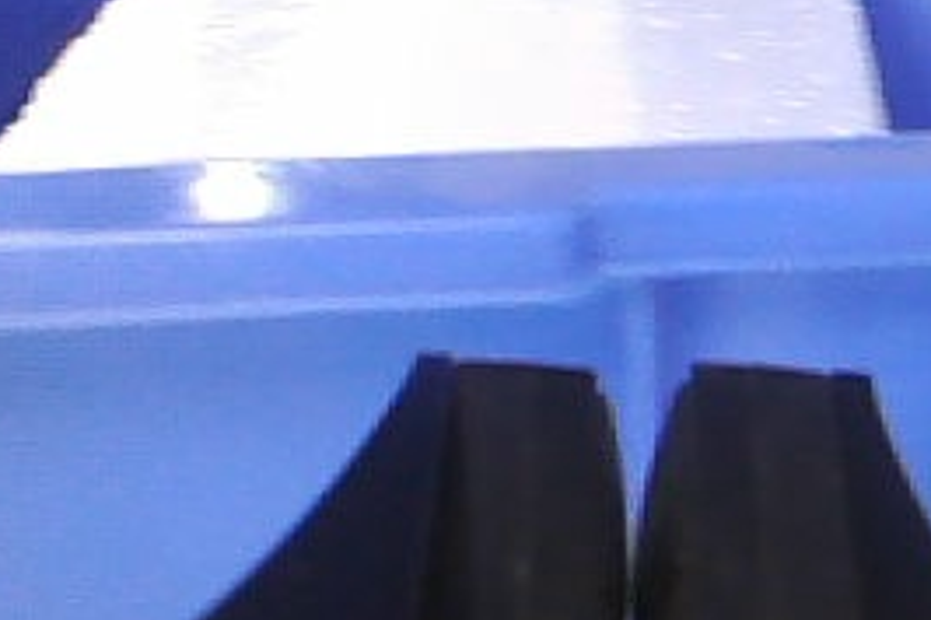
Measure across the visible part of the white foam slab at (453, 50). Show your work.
Actual size ≈ 24.7 cm
Endpoints: (41, 79), (865, 22)
Apparent size = sqrt((865 - 41)^2 + (79 - 22)^2) = 826 px
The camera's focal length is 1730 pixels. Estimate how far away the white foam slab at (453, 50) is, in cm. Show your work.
Distance from the camera = focal length * actual size / apparent size = 1730 * 24.7 / 826 = 51.7 cm
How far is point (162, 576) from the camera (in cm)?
29.5
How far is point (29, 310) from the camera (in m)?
0.247
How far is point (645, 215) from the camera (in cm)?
24.8
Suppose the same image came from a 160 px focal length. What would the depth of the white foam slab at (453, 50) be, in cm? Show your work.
Distance from the camera = focal length * actual size / apparent size = 160 * 24.7 / 826 = 4.8 cm
